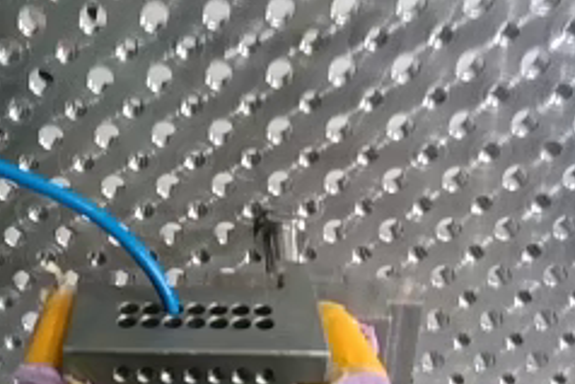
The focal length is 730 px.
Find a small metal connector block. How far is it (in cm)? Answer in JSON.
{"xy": [242, 346], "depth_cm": 12.8}
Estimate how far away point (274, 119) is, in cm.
24.7
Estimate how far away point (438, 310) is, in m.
0.279
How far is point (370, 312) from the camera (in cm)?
28.2
